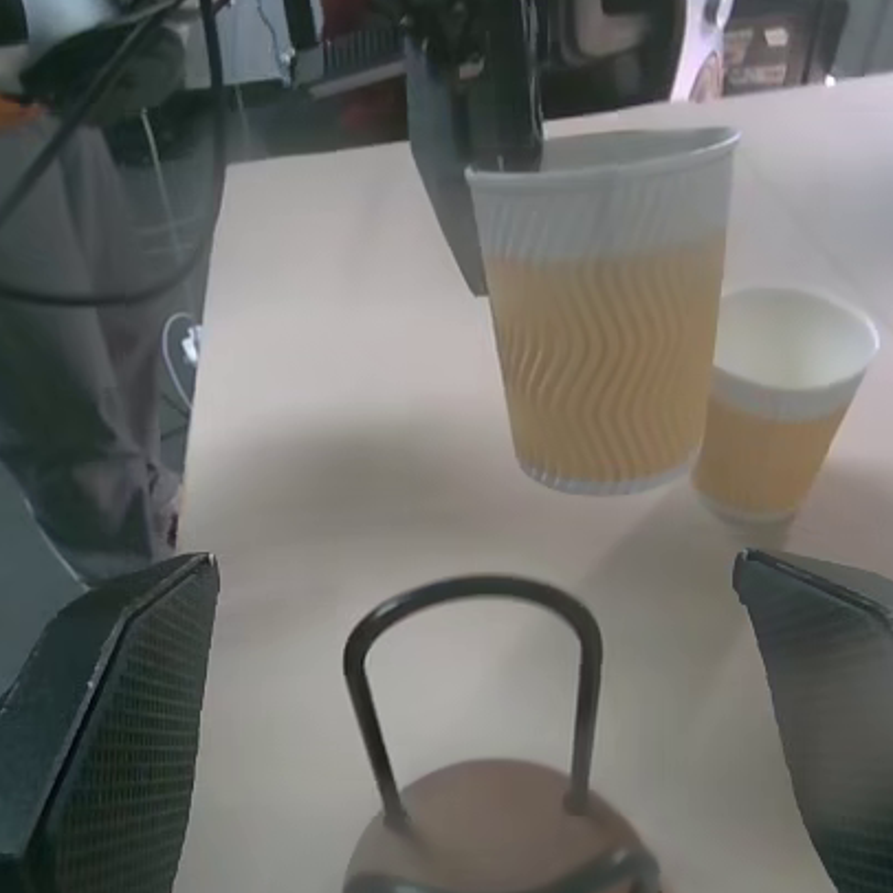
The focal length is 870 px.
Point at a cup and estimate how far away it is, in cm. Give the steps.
Location: (605, 240)
Edge pixels: (492, 318), (717, 309)
Apparent span = √((717 − 492)² + (318 − 309)²) = 225 px
Physical span ≈ 5.9 cm
Depth = focal length × physical span / apparent span = 870 × 5.9 / 225 = 22.8 cm
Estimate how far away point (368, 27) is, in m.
0.231
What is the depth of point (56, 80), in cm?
32.9
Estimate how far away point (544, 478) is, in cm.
25.9
